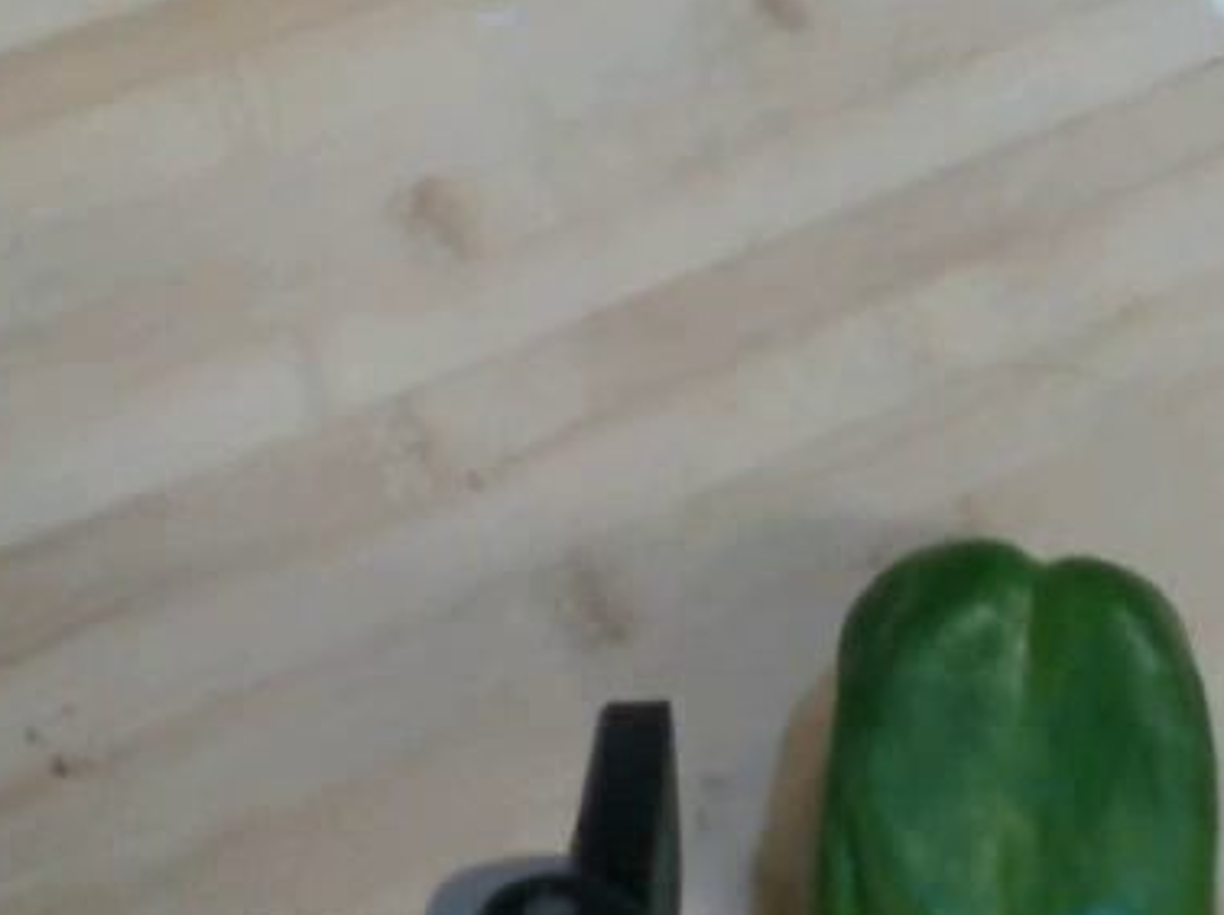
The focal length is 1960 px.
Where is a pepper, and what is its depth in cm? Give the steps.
Pixel: (1027, 799)
Endpoints: (821, 791), (1218, 830)
Span in the image = sqrt((1218 - 821)^2 + (830 - 791)^2) = 399 px
True span ≈ 6.3 cm
Distance = focal length * true span / span in the image = 1960 * 6.3 / 399 = 30.9 cm
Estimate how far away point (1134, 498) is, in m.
0.402
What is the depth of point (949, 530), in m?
0.397
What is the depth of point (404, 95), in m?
0.445
